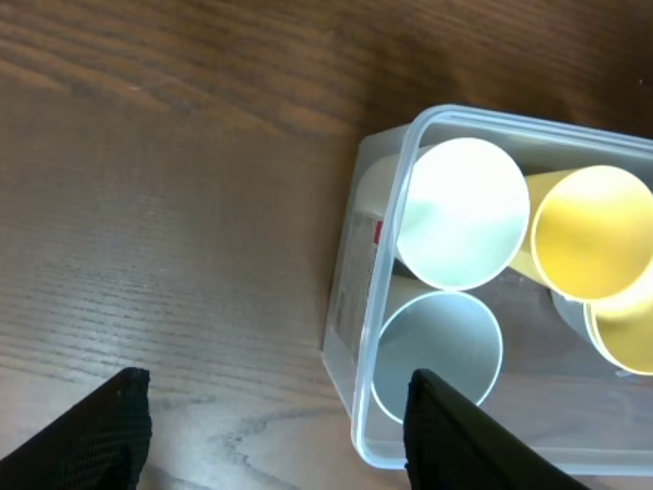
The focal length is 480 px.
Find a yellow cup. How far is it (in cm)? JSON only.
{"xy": [587, 252], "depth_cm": 28.3}
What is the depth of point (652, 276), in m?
0.341
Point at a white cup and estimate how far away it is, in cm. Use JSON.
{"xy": [441, 336], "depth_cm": 29.6}
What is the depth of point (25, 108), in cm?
28.1
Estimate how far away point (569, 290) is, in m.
0.263
